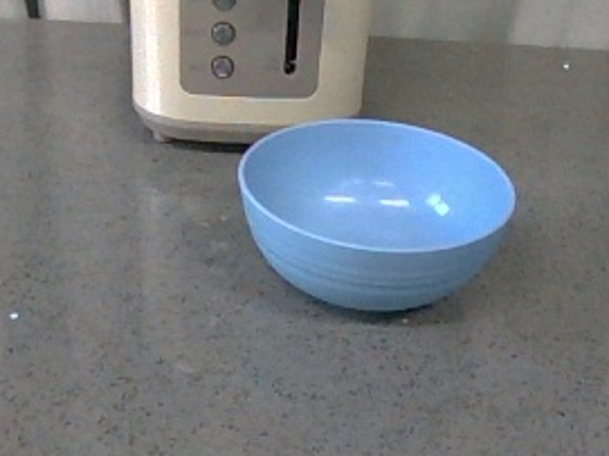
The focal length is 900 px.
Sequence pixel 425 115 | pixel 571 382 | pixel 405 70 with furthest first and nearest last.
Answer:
1. pixel 405 70
2. pixel 425 115
3. pixel 571 382

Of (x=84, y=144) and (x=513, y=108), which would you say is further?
(x=513, y=108)

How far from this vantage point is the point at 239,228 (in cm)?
50.7

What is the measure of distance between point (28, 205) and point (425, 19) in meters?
0.425

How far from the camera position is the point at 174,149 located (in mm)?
592

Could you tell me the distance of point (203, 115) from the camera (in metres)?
0.563

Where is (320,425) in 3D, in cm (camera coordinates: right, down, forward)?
(0.6, 8.1, 36.6)

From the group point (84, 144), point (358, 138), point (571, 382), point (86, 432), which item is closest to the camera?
point (86, 432)

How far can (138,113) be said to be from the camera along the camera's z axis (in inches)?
25.09

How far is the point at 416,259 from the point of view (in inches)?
15.51

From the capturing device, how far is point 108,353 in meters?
0.399

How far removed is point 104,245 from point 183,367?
0.113 metres

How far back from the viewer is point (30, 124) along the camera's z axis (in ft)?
2.019

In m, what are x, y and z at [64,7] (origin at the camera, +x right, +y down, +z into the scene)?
(-0.210, -0.192, 0.781)

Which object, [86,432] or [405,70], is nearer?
[86,432]

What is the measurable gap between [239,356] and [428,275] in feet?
0.302

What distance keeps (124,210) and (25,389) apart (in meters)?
0.164

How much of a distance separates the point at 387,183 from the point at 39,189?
0.679ft

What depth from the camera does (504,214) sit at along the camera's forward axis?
41.7cm

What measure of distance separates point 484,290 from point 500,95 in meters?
0.291

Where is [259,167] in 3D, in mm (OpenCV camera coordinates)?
(-24, -31, 466)

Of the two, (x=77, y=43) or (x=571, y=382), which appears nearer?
(x=571, y=382)

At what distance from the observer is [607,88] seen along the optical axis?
743 mm
